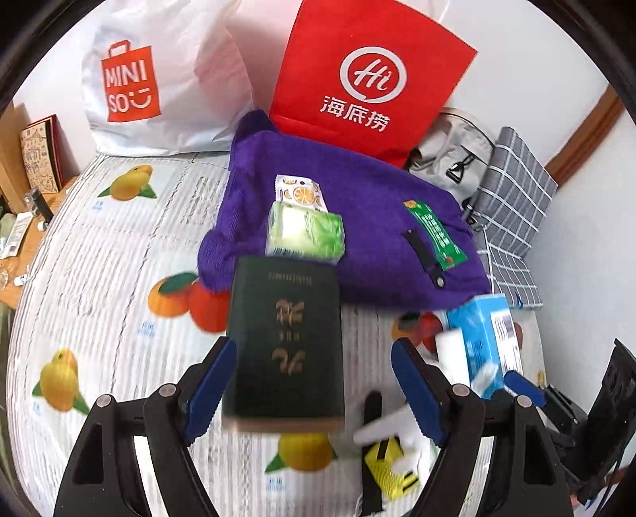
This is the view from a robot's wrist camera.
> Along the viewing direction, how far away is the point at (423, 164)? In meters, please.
The camera is 0.374 m from the point at (423, 164).
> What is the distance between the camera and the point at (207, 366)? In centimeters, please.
Estimated at 8.5 cm.
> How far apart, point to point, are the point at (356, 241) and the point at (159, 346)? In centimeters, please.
Around 23.5 cm.
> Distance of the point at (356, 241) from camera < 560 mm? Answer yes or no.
yes
